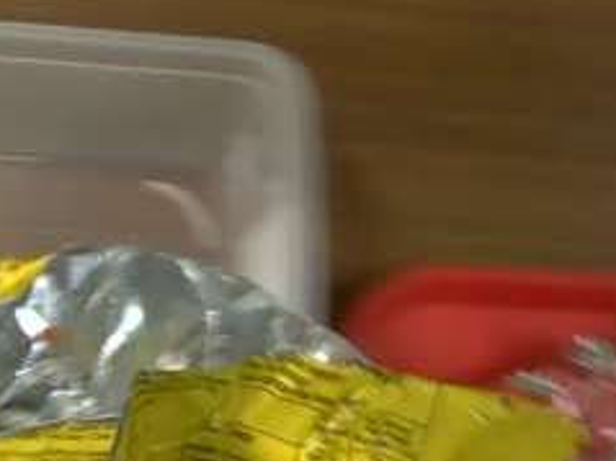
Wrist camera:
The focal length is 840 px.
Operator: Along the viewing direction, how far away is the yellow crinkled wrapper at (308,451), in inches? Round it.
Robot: It's about 5 inches away.
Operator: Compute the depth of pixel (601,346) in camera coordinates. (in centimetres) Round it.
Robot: That's 38 centimetres.
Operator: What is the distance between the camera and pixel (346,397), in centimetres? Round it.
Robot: The camera is 12 centimetres from pixel (346,397).
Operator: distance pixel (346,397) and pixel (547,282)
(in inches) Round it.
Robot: Roughly 11 inches.
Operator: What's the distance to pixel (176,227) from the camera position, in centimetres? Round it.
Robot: Its depth is about 36 centimetres.
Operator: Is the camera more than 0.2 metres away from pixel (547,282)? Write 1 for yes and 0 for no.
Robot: 1
